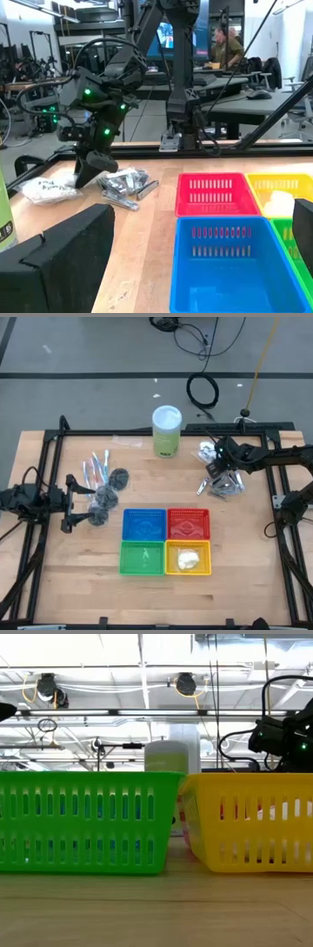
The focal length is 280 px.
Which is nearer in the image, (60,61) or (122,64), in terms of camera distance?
(122,64)

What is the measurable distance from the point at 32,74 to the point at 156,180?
4.036 m

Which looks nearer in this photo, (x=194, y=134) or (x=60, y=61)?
(x=194, y=134)

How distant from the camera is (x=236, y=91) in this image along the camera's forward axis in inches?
58.08

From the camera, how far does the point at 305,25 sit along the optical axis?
380.1 centimetres

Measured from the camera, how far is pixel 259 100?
1.301 meters

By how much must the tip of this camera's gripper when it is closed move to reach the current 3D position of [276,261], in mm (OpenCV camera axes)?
(114, 96, 192)

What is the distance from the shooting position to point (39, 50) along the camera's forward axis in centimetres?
459.8

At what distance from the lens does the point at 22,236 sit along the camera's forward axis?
468mm

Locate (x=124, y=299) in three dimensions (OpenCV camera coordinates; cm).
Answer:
(-3.7, 16.9, 33.3)

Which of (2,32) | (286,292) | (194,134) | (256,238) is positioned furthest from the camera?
(2,32)

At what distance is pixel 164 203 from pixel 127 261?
0.570ft

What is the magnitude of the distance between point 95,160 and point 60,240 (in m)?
0.479

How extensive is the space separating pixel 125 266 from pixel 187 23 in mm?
547

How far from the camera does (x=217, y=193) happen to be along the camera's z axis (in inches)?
21.10

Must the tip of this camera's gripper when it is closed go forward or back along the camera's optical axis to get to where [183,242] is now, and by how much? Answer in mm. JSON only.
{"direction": "forward", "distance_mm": 253}

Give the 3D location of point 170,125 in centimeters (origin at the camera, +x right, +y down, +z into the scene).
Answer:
(4.2, -8.6, 79.1)

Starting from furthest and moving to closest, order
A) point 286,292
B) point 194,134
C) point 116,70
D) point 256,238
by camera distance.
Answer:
point 194,134 → point 116,70 → point 256,238 → point 286,292

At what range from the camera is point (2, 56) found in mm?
3844

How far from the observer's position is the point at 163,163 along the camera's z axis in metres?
0.761

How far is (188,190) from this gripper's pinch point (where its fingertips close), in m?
0.436

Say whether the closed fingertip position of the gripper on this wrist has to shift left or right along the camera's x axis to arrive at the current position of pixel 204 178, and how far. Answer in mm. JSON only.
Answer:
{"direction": "right", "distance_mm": 73}

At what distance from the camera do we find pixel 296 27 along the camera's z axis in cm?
386.1

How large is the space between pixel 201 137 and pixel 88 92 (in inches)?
16.99

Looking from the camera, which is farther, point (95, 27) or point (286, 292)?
point (95, 27)

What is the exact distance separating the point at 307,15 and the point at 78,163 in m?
4.378

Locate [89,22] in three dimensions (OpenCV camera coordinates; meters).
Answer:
(-1.085, -2.166, 4.656)
